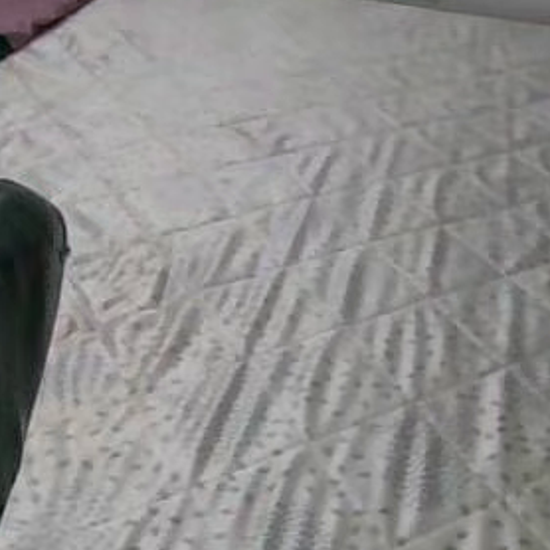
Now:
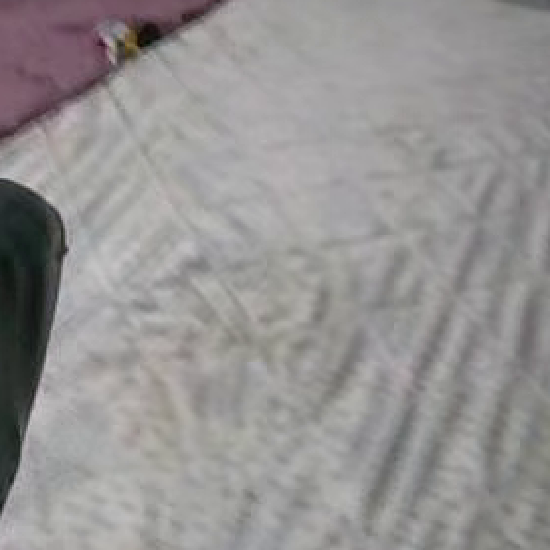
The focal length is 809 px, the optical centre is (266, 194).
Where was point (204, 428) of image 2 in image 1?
[43, 408]
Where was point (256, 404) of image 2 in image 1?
[92, 382]
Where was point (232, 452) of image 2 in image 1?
[69, 427]
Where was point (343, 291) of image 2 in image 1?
[181, 273]
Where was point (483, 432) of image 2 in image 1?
[306, 385]
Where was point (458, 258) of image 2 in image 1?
[292, 233]
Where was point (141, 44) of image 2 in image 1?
out of view
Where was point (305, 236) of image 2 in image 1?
[147, 225]
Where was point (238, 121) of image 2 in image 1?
[86, 124]
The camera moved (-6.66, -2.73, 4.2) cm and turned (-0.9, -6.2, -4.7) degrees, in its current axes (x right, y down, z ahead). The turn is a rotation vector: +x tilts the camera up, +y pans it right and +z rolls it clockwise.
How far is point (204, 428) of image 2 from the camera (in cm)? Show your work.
In image 1: (43, 408)
Lens distortion: small
With the camera's turn undone = (43, 408) rotated by (0.9, 6.2, 4.7) degrees = (120, 375)
Shift in x = 120 - 204 = -84 px
Pixels from centre = 120 - 266 = -146 px
Depth = (focal length × move right - pixels from centre × move ahead) / shift = (809 × (-6.66) - (-146) × 4.2) / (-84) = (-5387.94 - (-613.2)) / (-84) = -4774.74 / (-84) = 56.8 cm
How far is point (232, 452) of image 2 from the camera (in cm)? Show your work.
In image 1: (69, 427)
Lens distortion: small
With the camera's turn undone = (69, 427) rotated by (0.9, 6.2, 4.7) degrees = (143, 396)
Shift in x = 143 - 232 = -89 px
Pixels from centre = 143 - 266 = -123 px
Depth = (focal length × move right - pixels from centre × move ahead) / shift = (809 × (-6.66) - (-123) × 4.2) / (-89) = (-5387.94 - (-516.6)) / (-89) = -4871.34 / (-89) = 54.7 cm
